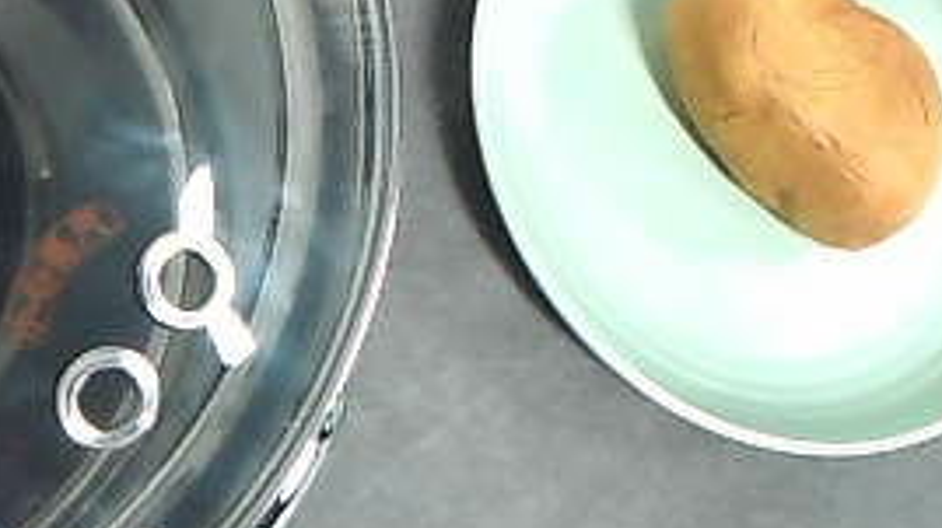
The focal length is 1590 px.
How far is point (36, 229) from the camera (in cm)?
35.8
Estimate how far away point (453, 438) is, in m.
0.427
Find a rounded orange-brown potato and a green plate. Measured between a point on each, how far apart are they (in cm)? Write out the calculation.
Rounded orange-brown potato: at (807, 89), depth ≈ 44.0 cm
Green plate: at (793, 344), depth ≈ 46.7 cm
Gap across the image ≈ 7.3 cm
Depth gap = 46.7 - 44.0 = 2.7 cm
Distance = √(gap across the image² + depth gap²) = √(7.3² + 2.7²) = 7.8 cm
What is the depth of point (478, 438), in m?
0.430
